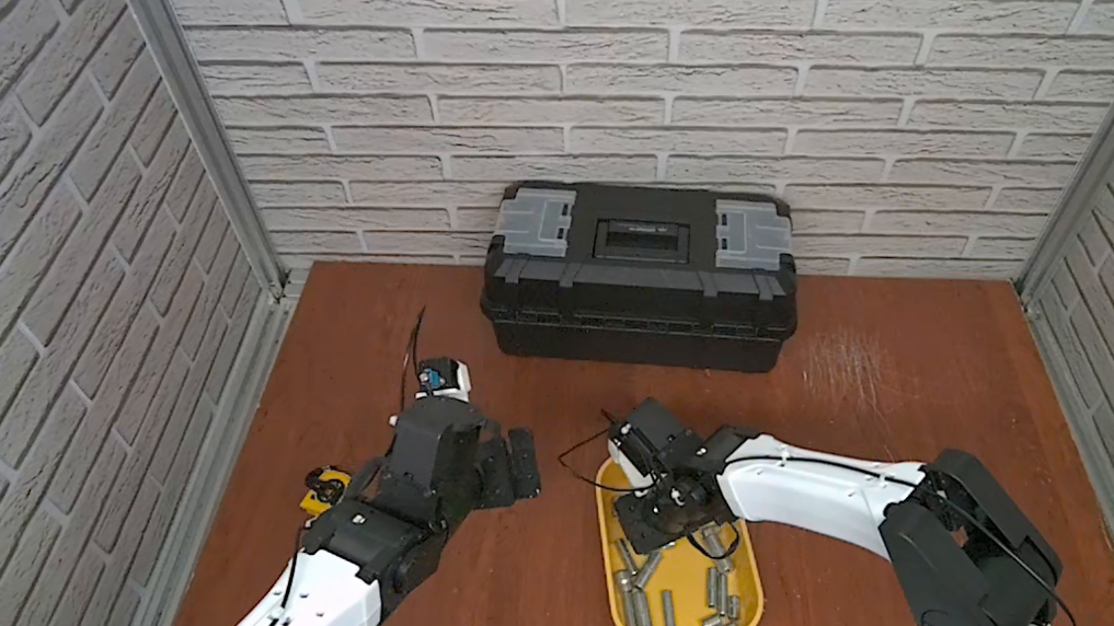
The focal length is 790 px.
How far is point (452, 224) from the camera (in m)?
1.198
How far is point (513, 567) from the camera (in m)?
0.938
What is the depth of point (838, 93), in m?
1.034
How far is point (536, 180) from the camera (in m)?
1.113
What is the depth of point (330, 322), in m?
1.177
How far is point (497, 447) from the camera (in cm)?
72.8
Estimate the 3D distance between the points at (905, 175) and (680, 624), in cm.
69.6
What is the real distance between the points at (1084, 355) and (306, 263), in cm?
118.0
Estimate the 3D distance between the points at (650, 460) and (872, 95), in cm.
59.6
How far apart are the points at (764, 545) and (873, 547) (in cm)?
39.8
